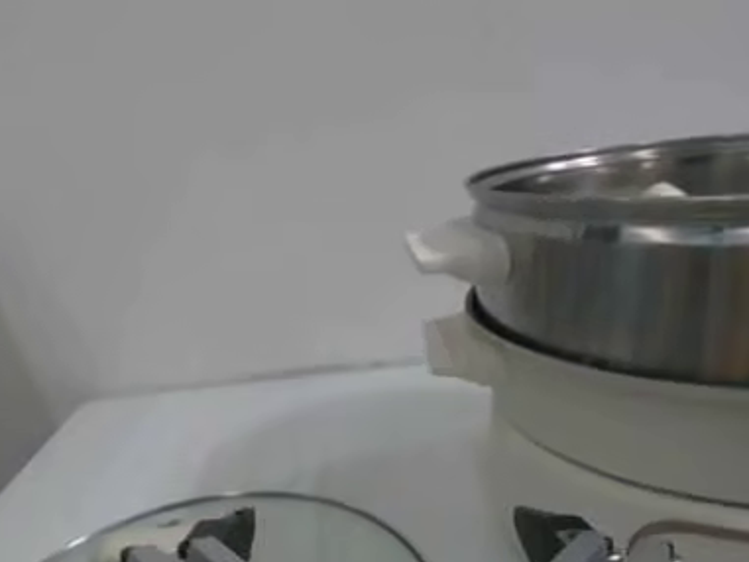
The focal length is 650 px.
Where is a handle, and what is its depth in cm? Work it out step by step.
Location: (457, 250)
Edge pixels: (409, 251), (508, 251)
Span in pixels = 508 − 409 = 99 px
True span ≈ 5.1 cm
Depth = focal length × true span / span in pixels = 650 × 5.1 / 99 = 33.5 cm
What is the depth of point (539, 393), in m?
0.32
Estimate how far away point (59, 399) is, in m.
0.72
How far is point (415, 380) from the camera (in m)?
0.67
